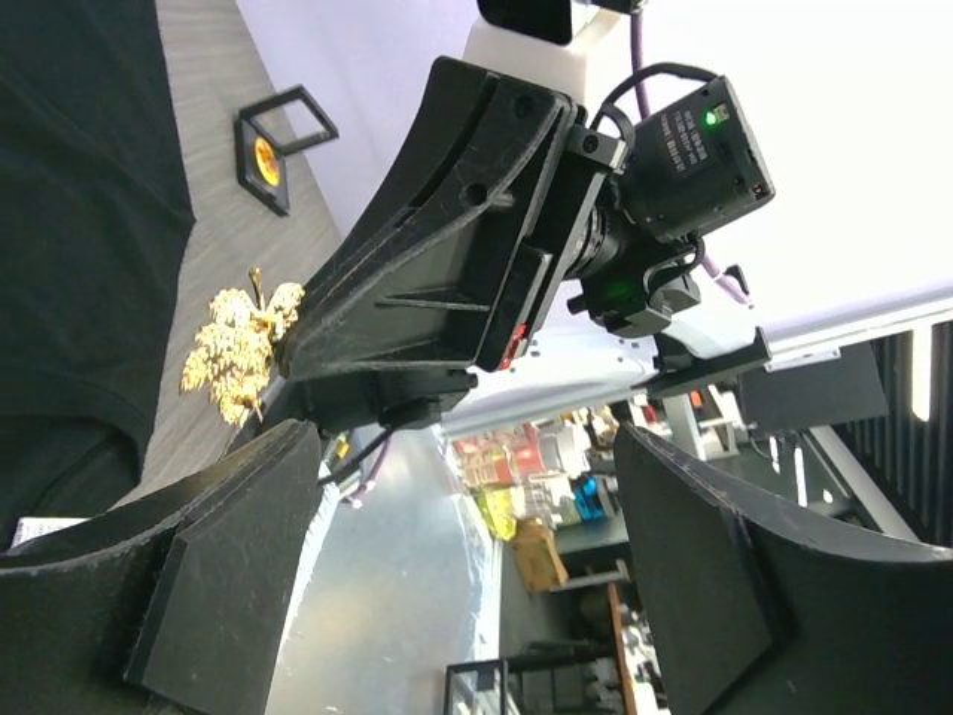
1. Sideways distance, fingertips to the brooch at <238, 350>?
Left 5.9 cm.
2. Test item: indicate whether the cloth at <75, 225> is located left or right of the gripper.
Left.
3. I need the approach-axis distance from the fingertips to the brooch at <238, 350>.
Roughly 1.8 cm.
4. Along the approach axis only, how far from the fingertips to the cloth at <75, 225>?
Roughly 18.7 cm.
